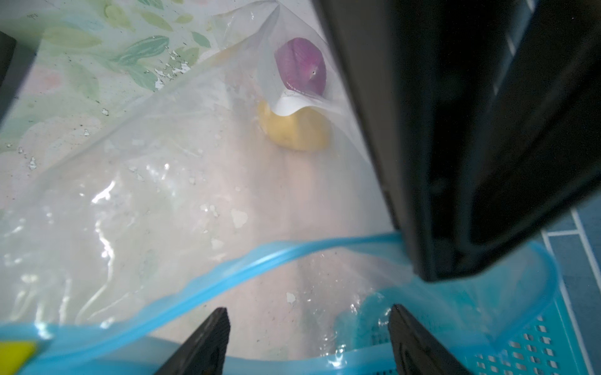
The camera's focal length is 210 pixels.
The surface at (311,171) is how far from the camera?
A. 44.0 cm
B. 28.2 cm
B. 28.2 cm
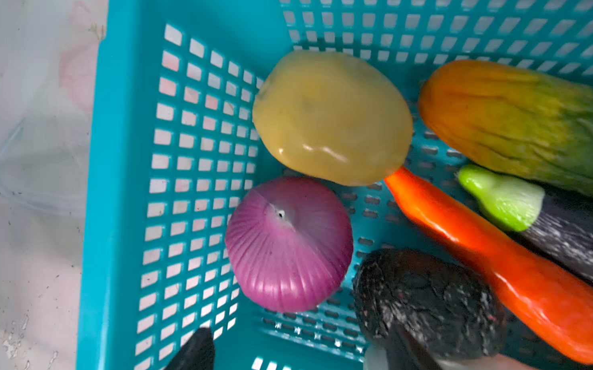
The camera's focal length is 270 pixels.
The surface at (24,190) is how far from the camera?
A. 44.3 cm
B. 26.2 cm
B. 26.2 cm
